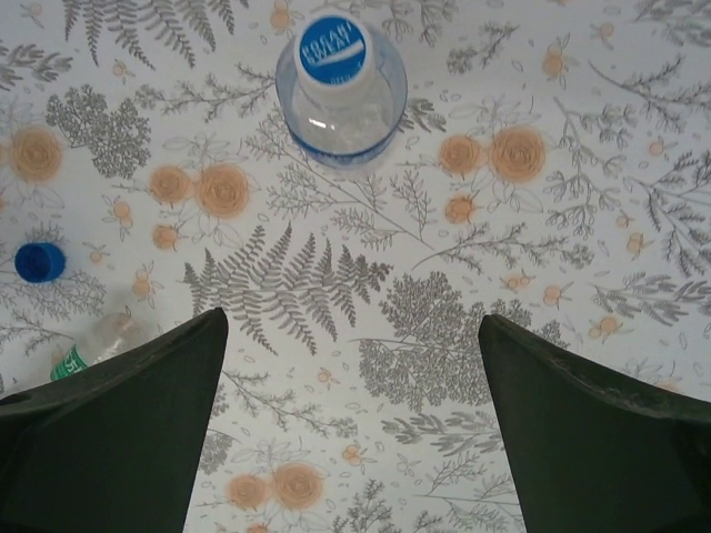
Query: If a sheet were pulled sideways across the picture so it covered the blue cap at pixel (x=40, y=261) before the white cap at pixel (x=334, y=60), which side would it come from, left or right?
Result: Left
Query: If you listed the objects in the order a Hebrew reader scans a line, which comes first, the white cap at pixel (x=334, y=60) or the blue cap at pixel (x=40, y=261)?
Result: The white cap
Query: Would it be correct to say the white cap at pixel (x=334, y=60) sits farther from the lens than the blue cap at pixel (x=40, y=261)?
Result: No
Query: If they were exactly equal in size, which would fill less of the frame: the white cap at pixel (x=334, y=60) or the blue cap at pixel (x=40, y=261)?
Result: The blue cap
